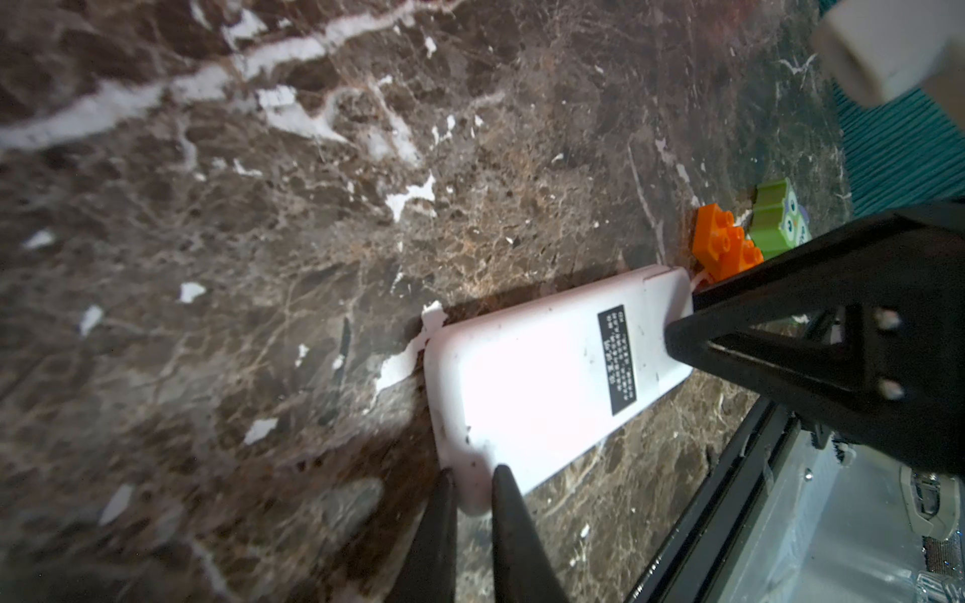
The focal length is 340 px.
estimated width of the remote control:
5.1 cm
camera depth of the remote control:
10.7 cm
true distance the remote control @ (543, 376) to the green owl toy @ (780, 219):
24.9 cm
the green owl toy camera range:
24.1 cm
